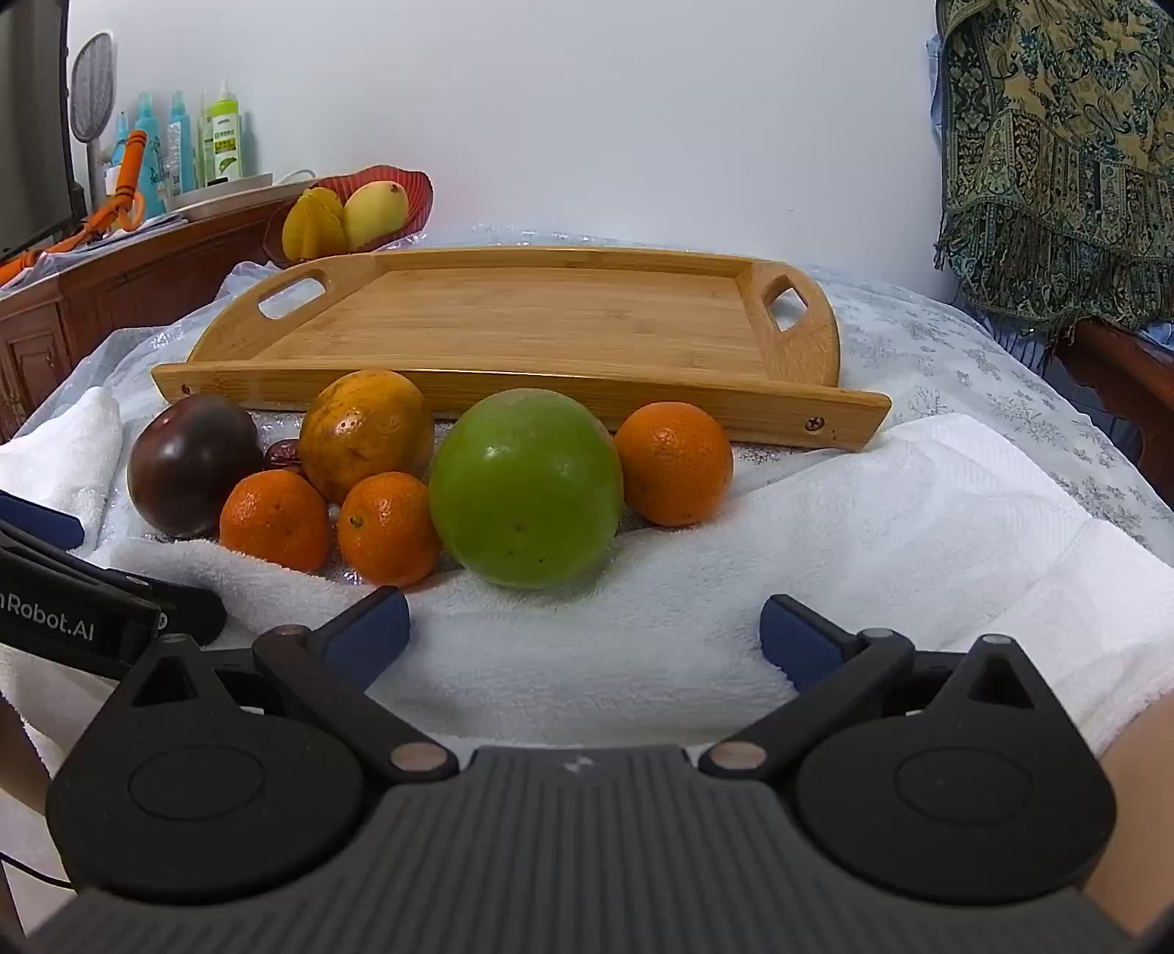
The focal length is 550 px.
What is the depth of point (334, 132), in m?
0.71
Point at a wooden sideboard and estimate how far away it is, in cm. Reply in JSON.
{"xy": [156, 279], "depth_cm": 43.4}
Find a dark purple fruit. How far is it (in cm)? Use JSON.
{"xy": [189, 459], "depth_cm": 16.6}
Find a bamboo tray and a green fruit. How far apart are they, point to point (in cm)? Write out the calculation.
Bamboo tray: at (617, 329), depth ≈ 29.9 cm
Green fruit: at (527, 478), depth ≈ 13.8 cm
Difference in the image plane ≈ 8.7 cm
Depth difference = 29.9 - 13.8 = 16.1 cm
Straight-line distance = √(difference in the image plane² + depth difference²) = √(8.7² + 16.1²) = 18.3 cm
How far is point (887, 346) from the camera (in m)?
0.33
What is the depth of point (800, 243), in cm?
68.8
